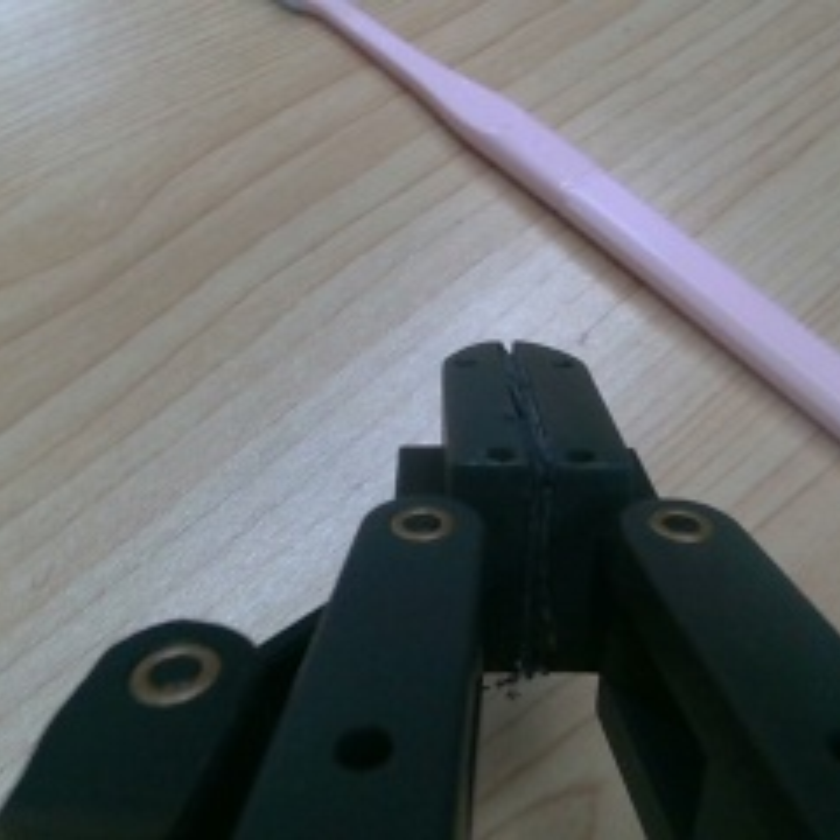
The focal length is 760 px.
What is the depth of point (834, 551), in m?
0.13
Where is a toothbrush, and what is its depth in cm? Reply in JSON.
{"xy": [831, 390], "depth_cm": 13.7}
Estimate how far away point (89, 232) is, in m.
0.14
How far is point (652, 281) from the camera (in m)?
0.14
